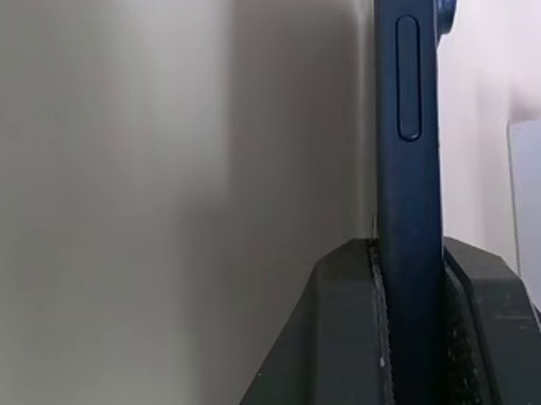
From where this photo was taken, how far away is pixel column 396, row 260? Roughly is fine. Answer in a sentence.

The camera sees pixel column 396, row 260 at a depth of 8cm.

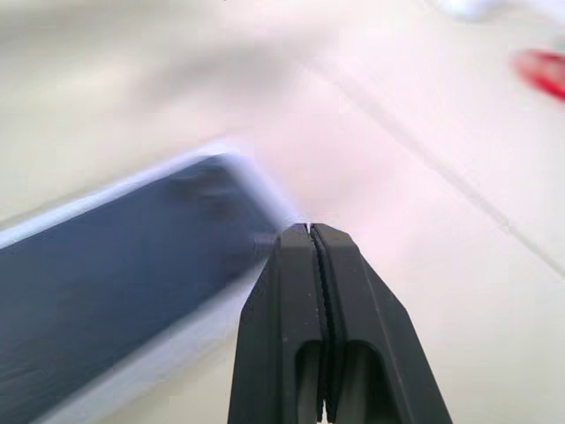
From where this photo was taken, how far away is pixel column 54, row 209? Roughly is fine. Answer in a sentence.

The camera sees pixel column 54, row 209 at a depth of 18cm.

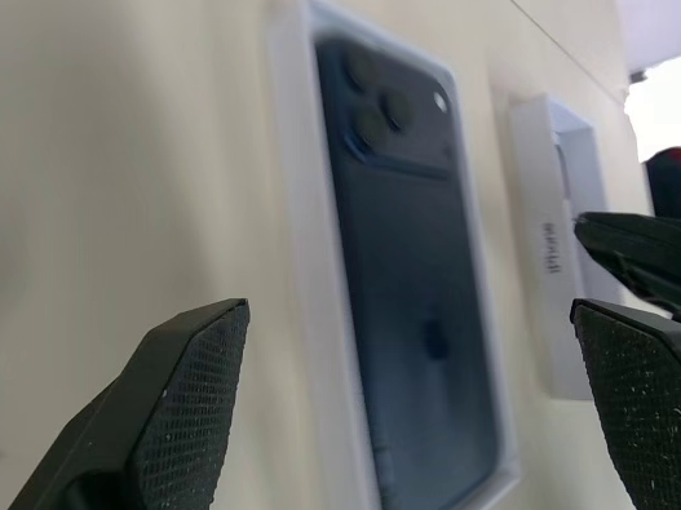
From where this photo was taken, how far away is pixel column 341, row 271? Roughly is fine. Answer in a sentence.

The camera sees pixel column 341, row 271 at a depth of 15cm.

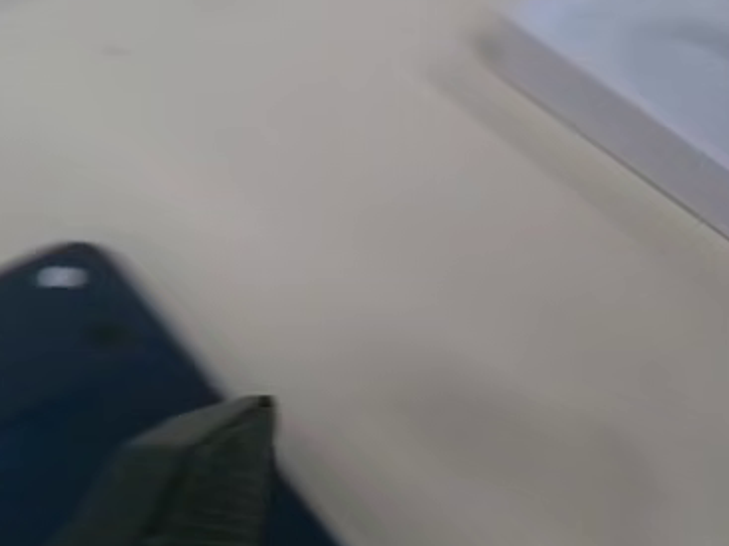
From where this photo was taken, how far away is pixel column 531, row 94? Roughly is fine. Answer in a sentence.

The camera sees pixel column 531, row 94 at a depth of 23cm.

